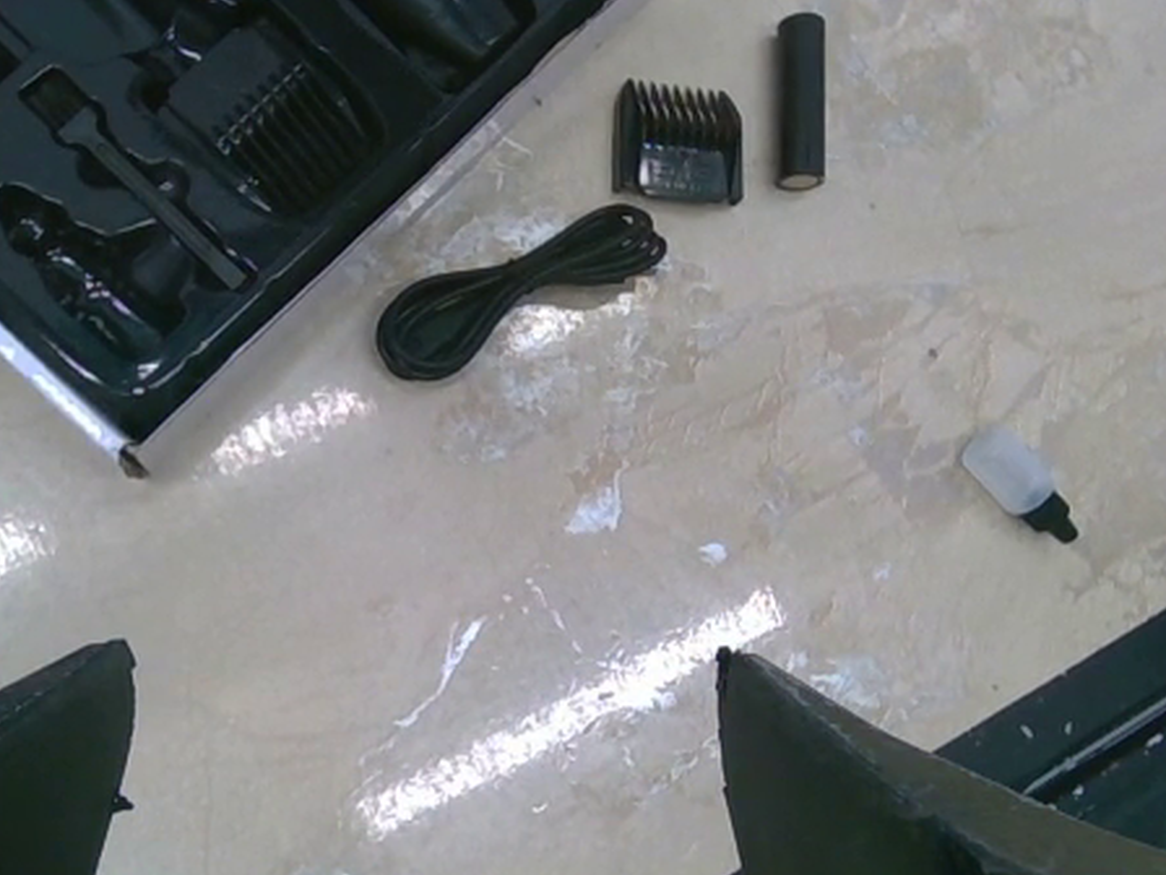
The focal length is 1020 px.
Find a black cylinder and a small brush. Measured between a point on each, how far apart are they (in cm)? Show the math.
Black cylinder: pixel (805, 29), depth ~ 39.2 cm
Small brush: pixel (53, 95), depth ~ 29.2 cm
Gap across the image ~ 25.9 cm
Depth gap = 39.2 - 29.2 = 10.0 cm
Total distance = sqrt(gap across the image**2 + depth gap**2) = sqrt(25.9**2 + 10.0**2) = 27.8 cm
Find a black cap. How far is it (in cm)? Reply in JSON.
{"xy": [1052, 519], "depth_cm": 39.5}
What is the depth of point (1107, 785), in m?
0.404
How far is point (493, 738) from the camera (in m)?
0.354
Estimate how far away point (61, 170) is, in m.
0.289
